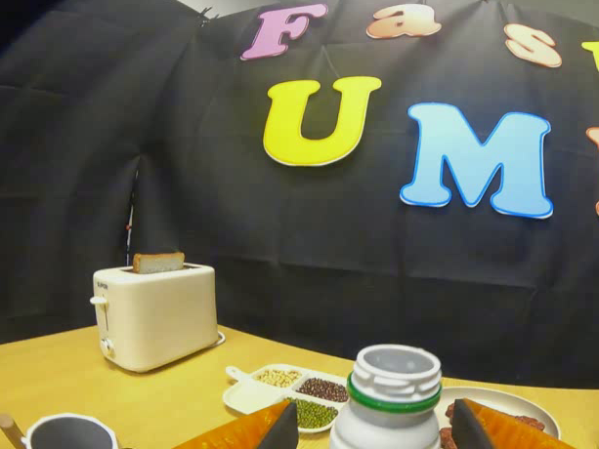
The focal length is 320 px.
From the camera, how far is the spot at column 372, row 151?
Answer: 71.7 centimeters.
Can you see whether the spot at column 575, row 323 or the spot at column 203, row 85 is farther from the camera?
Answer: The spot at column 203, row 85.
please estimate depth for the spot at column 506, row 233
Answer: 56.1 centimeters.
